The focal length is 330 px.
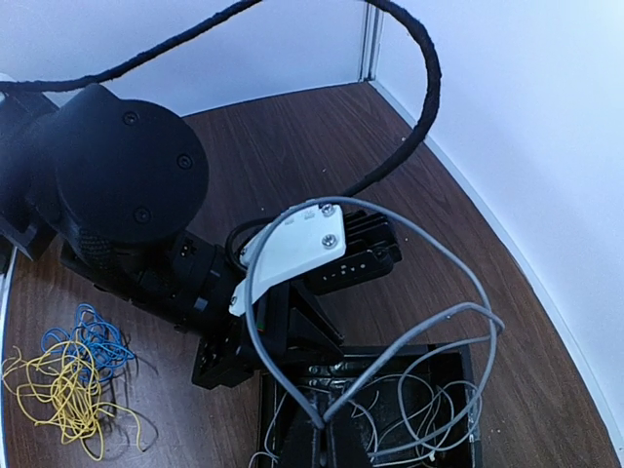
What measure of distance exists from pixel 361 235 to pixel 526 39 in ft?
1.174

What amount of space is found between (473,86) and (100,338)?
59.3 centimetres

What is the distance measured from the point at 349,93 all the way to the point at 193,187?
57.5 cm

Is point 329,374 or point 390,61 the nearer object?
point 329,374

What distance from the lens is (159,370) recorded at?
0.300m

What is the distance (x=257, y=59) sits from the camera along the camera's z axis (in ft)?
1.923

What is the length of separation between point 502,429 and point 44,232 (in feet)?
1.379

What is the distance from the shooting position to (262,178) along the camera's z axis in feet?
1.525

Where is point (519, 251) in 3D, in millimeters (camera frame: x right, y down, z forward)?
(285, 27, 407)

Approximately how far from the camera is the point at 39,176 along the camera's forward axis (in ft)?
0.312

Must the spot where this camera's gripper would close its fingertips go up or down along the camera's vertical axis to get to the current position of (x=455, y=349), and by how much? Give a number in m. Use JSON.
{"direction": "down", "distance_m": 0.049}

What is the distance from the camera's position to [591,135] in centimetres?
26.1

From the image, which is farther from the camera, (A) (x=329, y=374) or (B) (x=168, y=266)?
(A) (x=329, y=374)

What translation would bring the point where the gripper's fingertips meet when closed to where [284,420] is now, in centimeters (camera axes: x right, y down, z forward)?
(-2.9, 10.5, 15.6)

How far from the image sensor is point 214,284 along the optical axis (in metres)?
0.176

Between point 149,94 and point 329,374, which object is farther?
point 149,94

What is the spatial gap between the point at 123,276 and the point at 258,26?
56.3 centimetres

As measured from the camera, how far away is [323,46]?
608 millimetres

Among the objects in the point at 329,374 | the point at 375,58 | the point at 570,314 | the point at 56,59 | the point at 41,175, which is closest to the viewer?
the point at 41,175

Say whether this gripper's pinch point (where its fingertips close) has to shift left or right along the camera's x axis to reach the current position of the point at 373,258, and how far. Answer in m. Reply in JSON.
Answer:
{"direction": "right", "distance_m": 0.025}

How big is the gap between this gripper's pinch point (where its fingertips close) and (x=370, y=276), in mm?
80

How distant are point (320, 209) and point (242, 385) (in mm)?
222

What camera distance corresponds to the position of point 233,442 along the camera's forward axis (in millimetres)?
264

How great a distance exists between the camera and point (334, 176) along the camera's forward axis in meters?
0.470

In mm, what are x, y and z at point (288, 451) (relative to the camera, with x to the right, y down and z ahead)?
(-6, 49, 62)

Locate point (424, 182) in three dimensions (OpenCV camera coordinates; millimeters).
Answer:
(159, -73, 469)

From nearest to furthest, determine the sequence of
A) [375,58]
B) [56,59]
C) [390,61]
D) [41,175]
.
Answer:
[41,175] → [56,59] → [390,61] → [375,58]
